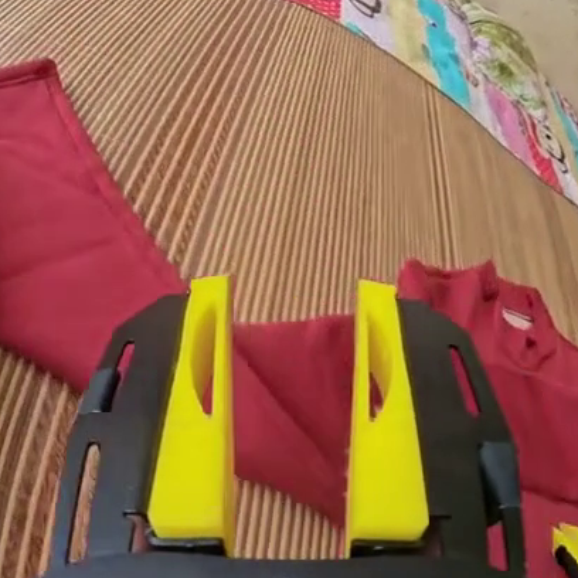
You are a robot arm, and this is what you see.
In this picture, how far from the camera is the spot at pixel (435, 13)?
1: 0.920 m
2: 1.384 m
1
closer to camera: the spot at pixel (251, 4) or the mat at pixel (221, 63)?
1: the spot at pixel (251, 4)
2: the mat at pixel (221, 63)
2
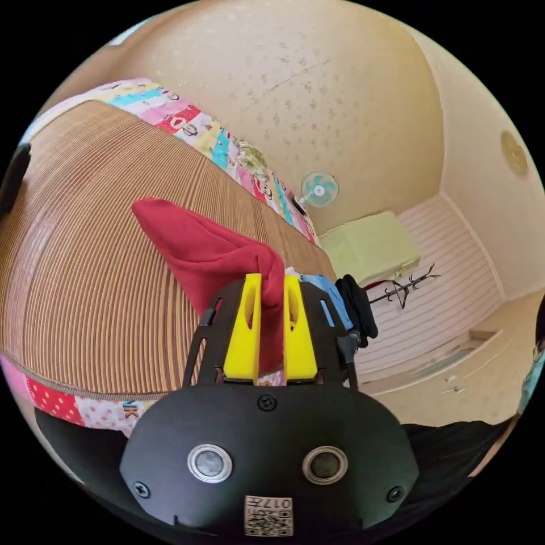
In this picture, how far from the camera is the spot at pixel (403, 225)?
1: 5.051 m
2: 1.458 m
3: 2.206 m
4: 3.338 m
3
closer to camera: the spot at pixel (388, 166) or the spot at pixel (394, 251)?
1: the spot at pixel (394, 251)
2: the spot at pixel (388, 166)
2
